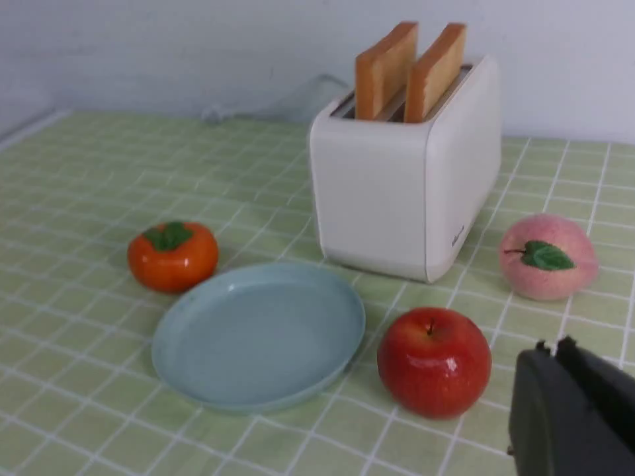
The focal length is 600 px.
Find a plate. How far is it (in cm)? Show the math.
Location: (260, 334)
Edge pixels: (152, 356), (365, 320)
Size in the image = √((365 - 152)² + (356 - 320)²) = 216 px
Actual size ≈ 18.7 cm
Distance from the camera = focal length × actual size / size in the image = 600 × 18.7 / 216 = 51.9 cm
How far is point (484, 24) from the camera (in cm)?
76.4
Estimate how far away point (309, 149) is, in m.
0.520
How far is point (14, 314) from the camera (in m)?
0.624
